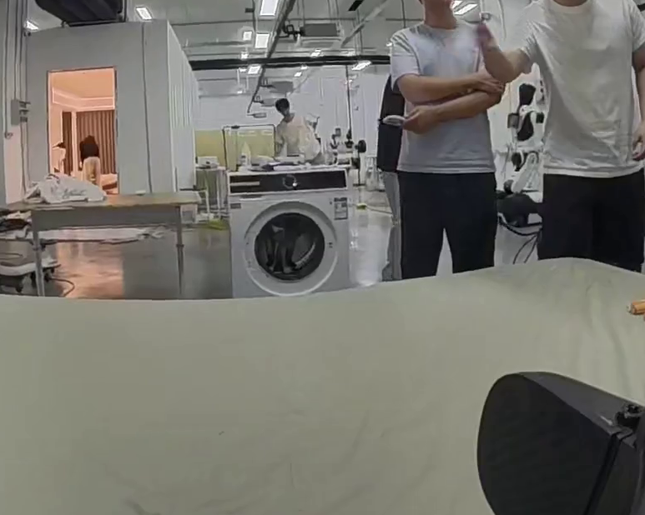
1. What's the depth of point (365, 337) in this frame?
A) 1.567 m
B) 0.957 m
B) 0.957 m
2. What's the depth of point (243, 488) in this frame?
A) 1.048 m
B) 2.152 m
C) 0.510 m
C) 0.510 m
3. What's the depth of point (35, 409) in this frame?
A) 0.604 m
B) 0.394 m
A) 0.604 m
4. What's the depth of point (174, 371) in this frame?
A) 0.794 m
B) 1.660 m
A) 0.794 m
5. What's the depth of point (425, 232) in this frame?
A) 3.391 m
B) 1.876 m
B) 1.876 m
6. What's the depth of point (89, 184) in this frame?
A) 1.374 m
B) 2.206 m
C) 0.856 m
B) 2.206 m
